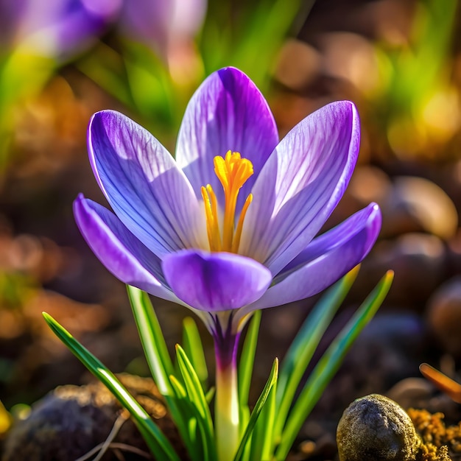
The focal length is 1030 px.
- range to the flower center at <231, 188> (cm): 20
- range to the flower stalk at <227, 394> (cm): 20
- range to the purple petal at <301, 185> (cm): 20
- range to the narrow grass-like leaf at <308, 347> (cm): 23
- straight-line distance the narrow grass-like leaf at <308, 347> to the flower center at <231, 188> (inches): 2
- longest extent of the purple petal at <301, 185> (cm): 4
